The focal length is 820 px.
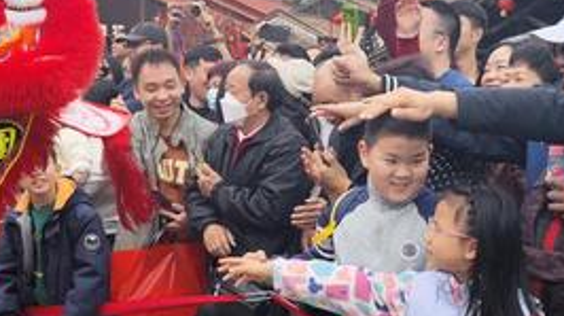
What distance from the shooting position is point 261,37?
9.14 m

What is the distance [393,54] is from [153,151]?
1.78m

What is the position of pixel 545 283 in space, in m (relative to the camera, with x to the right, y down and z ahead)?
(0.92, 0.44, 2.88)

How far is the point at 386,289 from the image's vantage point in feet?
9.12

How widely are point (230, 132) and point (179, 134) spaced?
38 cm

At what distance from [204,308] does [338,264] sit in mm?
1078

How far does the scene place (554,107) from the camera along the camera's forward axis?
249 centimetres

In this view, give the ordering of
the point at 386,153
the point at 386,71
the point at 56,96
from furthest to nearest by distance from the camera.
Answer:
the point at 386,71 → the point at 386,153 → the point at 56,96

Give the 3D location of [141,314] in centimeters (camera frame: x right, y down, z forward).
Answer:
(-68, 76, 399)

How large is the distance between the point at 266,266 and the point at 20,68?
105 centimetres

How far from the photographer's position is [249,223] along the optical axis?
389 cm

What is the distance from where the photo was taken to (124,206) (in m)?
3.04

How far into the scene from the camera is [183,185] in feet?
14.2

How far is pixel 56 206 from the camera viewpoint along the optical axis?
3885 mm

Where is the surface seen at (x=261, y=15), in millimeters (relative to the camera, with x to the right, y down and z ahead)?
(-601, -4228, 24448)

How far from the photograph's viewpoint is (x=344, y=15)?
485 centimetres

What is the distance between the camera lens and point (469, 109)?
2.50 meters

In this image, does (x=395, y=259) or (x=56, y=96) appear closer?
(x=56, y=96)

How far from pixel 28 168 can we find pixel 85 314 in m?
1.46

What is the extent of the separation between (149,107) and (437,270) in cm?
214

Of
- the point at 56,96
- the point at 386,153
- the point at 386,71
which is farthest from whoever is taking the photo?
the point at 386,71

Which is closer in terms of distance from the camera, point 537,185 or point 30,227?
point 537,185

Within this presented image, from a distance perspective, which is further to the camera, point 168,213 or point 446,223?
point 168,213
